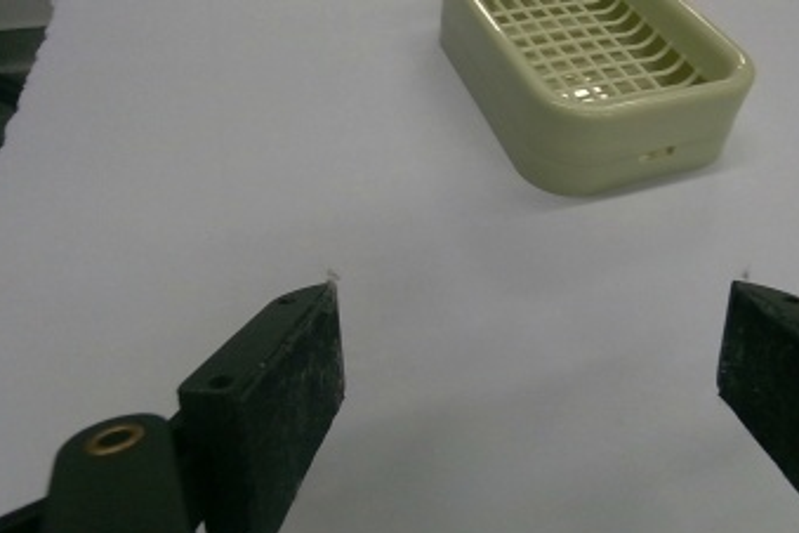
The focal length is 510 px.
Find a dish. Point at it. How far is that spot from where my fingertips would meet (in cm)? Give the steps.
Where the fingertips would meet: at (522, 317), depth: about 11.4 cm
Dish: at (597, 81), depth: about 19.7 cm
Ahead = object depth - fingertip depth = 19.7 - 11.4 = 8.3 cm
Right of the fingertips: about 3.6 cm
Down from the fingertips: about -8.5 cm
Distance = sqrt(ahead^2 + right^2 + down^2) = sqrt(8.3^2 + 3.6^2 + (-8.5)^2) = 12.4 cm
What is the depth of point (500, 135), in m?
0.193
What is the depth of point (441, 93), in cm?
21.3
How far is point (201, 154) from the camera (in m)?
0.185
